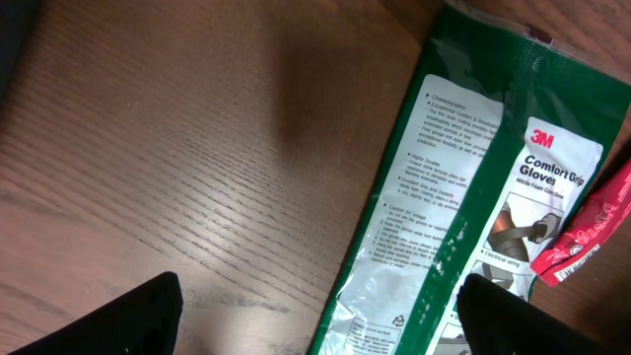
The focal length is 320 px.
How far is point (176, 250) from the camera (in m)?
0.206
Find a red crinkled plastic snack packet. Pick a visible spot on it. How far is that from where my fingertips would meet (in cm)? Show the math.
Where the fingertips would meet: pixel (314, 291), depth ≈ 9.5 cm
Red crinkled plastic snack packet: pixel (603, 213), depth ≈ 20.1 cm
Forward = object depth - fingertip depth = 20.1 - 9.5 = 10.6 cm
Right of the fingertips ≈ 18.2 cm
Down from the fingertips ≈ -1.1 cm
Distance = √(forward² + right² + down²) = √(10.6² + 18.2² + (-1.1)²) = 21.1 cm
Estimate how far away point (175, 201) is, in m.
0.199
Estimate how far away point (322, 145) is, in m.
0.196
